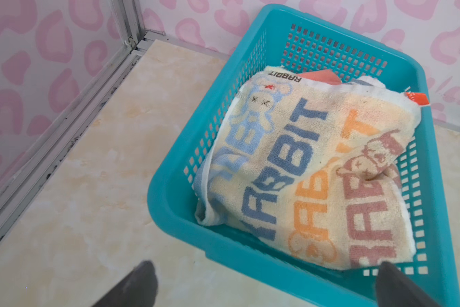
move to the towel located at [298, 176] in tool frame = right by 40 mm, down by 59 mm, forward by 151 mm
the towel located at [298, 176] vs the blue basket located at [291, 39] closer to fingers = the towel
